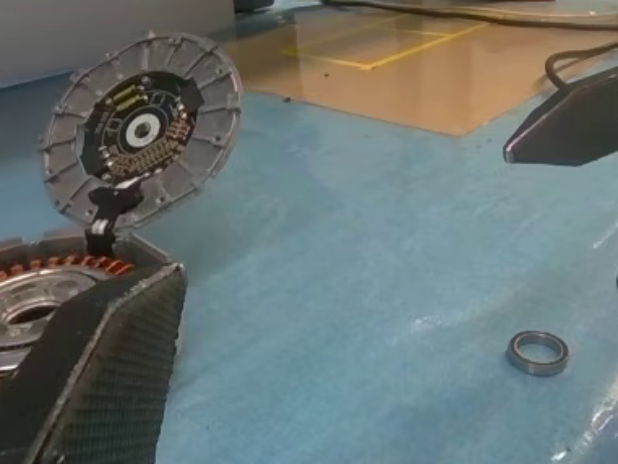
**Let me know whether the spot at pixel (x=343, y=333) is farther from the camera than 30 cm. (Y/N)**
N

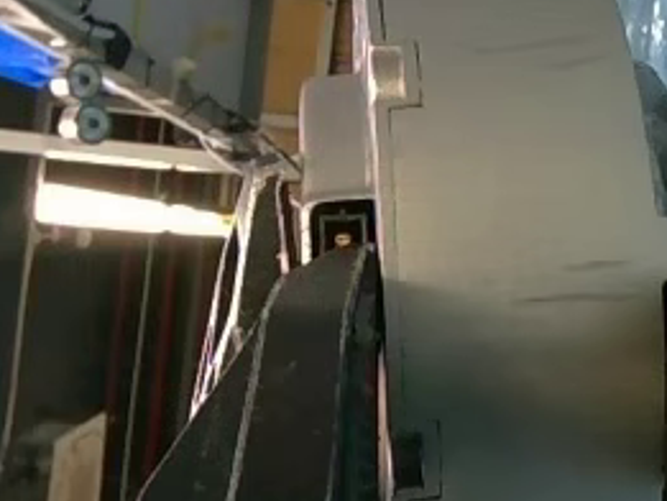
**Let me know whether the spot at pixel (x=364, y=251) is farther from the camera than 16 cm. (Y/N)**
N

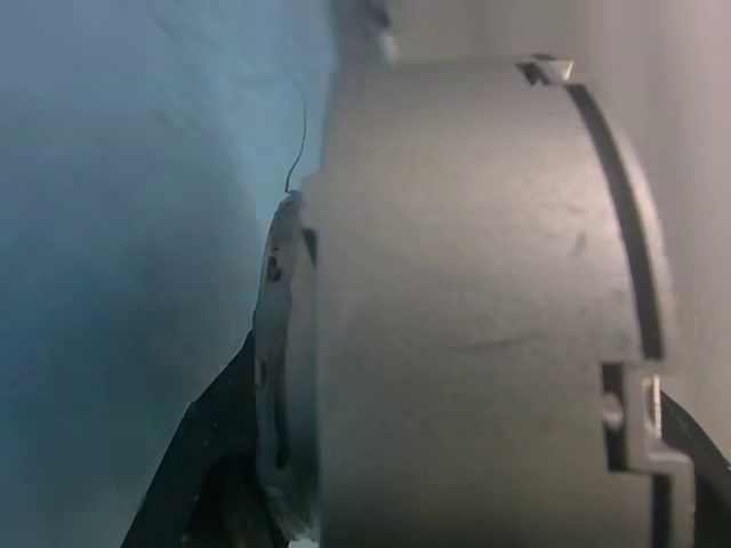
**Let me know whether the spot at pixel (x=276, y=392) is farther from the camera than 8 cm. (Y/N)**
N

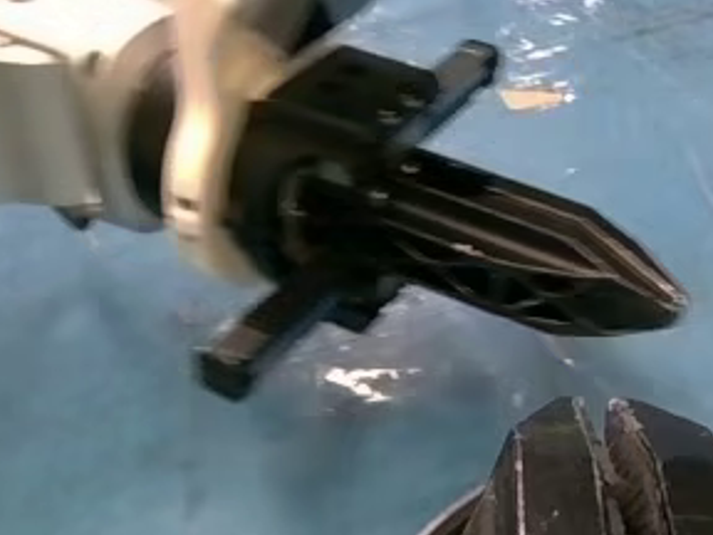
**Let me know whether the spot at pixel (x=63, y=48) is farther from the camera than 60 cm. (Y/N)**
N

